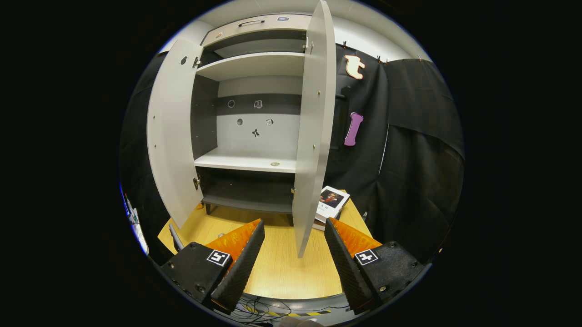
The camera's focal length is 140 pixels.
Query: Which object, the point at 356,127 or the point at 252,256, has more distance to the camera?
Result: point at 356,127
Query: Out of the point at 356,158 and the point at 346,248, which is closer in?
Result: point at 346,248
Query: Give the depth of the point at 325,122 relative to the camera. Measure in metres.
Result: 0.176
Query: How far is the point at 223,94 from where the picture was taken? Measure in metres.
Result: 0.536
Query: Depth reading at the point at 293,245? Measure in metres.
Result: 0.514
